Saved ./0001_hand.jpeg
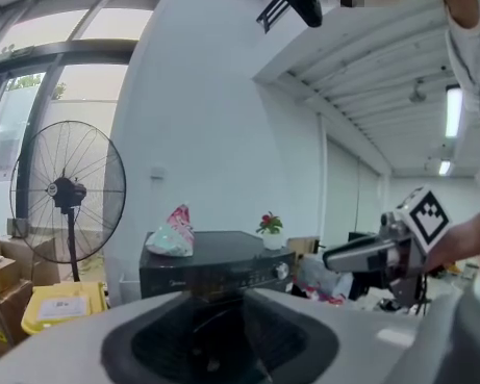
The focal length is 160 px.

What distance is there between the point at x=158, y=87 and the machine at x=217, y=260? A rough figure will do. Best guess: 52 in.
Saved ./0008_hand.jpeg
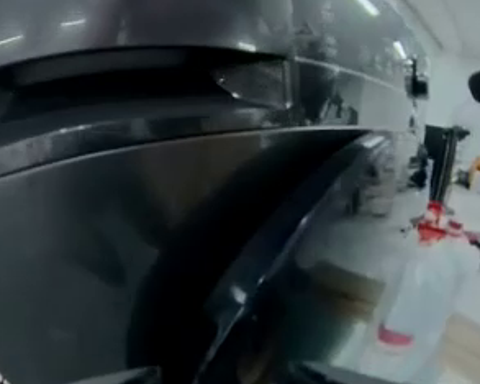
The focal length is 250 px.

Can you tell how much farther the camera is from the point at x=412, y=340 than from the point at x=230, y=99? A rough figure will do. I'd say 13 in.
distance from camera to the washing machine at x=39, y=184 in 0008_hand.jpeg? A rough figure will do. Somewhere near 3 in.
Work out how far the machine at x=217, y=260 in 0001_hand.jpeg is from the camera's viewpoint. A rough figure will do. Looks like 18 in.
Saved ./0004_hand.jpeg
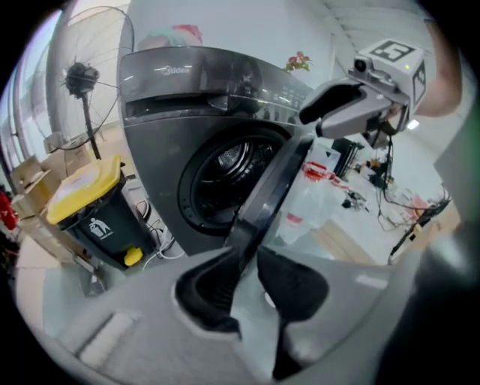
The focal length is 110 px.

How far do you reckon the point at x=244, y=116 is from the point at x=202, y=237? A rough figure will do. The distance is about 17 in.
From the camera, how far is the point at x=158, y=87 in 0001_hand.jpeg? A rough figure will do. Close to 40 in.
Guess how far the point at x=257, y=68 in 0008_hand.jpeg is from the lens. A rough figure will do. The depth is 6 in.
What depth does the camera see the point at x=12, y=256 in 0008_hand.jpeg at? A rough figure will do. It's about 3 in away.
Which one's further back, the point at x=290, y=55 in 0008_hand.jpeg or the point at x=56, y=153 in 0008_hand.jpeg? The point at x=290, y=55 in 0008_hand.jpeg is further.
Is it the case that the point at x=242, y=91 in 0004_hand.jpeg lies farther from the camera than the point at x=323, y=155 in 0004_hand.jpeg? No.
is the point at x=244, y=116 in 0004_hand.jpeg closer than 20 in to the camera Yes.
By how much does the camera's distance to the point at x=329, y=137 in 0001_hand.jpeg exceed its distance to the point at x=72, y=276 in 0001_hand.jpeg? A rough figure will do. Roughly 77 in farther from the camera.
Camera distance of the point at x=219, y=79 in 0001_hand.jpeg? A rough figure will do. Depth: 51 in.
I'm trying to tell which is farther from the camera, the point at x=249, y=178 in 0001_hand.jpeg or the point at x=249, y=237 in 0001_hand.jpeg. The point at x=249, y=178 in 0001_hand.jpeg is the more distant one.
